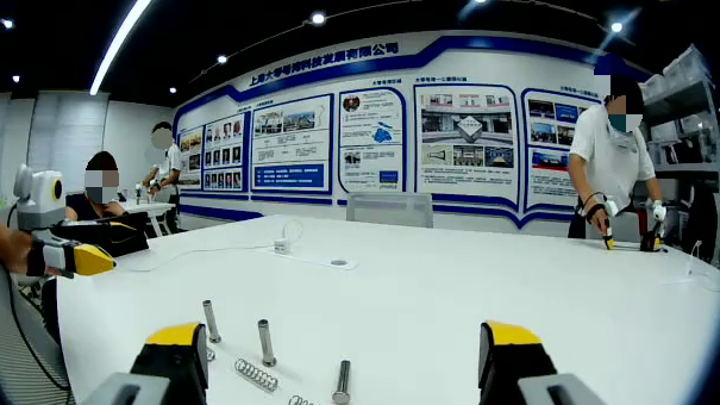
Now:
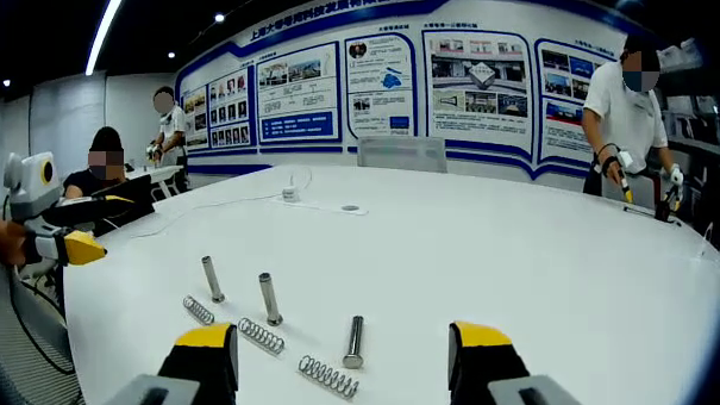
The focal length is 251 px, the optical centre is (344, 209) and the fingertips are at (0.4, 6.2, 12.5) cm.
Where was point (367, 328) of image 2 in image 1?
[354, 372]
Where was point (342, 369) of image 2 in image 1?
out of view
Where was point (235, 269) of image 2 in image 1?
[233, 314]
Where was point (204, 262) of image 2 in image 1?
[204, 305]
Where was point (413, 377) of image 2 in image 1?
out of view
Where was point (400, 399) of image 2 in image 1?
out of view
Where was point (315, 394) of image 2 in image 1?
out of view
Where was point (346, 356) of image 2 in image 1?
[335, 393]
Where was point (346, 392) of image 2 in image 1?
out of view
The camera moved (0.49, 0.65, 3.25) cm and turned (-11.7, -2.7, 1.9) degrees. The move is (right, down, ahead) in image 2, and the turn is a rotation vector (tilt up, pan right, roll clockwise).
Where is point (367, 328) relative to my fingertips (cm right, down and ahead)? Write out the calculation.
Match in image 1: (354, 372)
Lens distortion: too large to triangulate
Depth by eye ≈ 22.7 cm
Right of the camera ≈ 2.2 cm
Down from the camera ≈ 11.7 cm
Offset = (right, down, depth) - fingertips = (2.2, 11.7, 22.7) - (0.4, 6.2, 12.5) = (1.8, 5.5, 10.2) cm
Between the fingers? no
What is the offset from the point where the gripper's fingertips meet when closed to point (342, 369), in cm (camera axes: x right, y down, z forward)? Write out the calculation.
Match in image 1: out of view, so can't triangulate
Depth by eye ≈ 18.0 cm
Right of the camera ≈ -0.2 cm
Down from the camera ≈ 13.4 cm
Offset = (right, down, depth) - fingertips = (-0.2, 13.4, 18.0) - (0.4, 6.2, 12.5) = (-0.6, 7.2, 5.5) cm
Between the fingers? no
